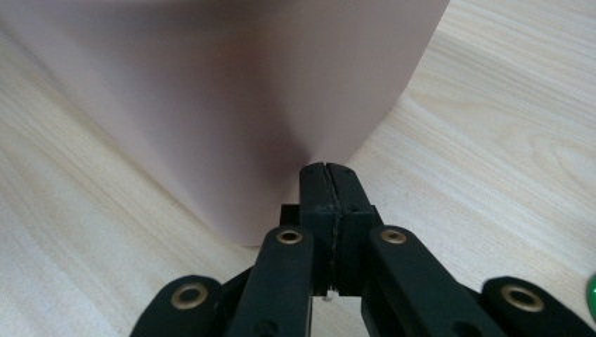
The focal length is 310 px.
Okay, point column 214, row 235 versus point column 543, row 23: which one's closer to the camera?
point column 214, row 235
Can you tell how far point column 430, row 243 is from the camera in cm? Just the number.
15.0
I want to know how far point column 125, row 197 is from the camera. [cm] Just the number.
15.5
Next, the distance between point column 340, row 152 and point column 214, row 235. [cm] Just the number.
7.3
